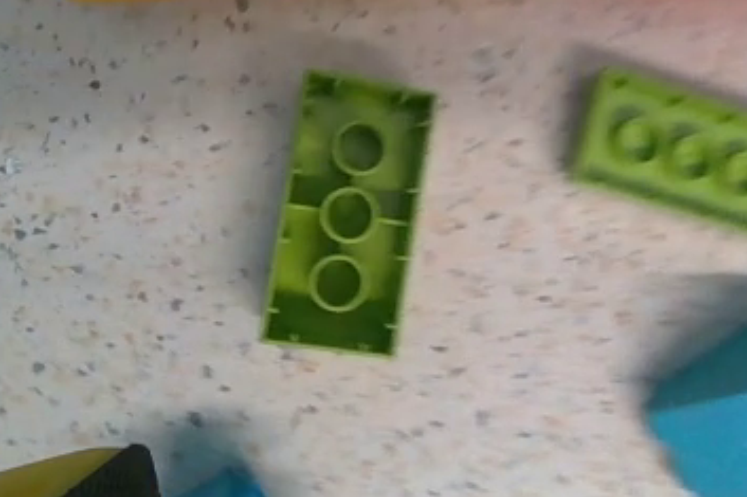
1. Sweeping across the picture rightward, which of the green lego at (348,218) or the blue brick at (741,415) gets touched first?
the green lego
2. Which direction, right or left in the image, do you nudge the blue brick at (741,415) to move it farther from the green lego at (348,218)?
right
